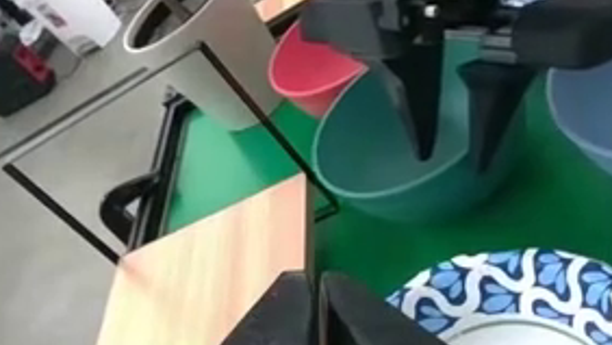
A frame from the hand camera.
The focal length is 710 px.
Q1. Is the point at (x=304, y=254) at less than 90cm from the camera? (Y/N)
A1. Y

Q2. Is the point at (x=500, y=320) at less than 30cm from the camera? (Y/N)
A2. N

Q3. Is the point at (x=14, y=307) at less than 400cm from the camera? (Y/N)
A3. Y

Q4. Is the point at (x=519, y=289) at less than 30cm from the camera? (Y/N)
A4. N

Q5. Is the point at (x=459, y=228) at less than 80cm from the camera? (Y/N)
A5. Y

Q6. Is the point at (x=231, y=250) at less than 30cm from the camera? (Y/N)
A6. N

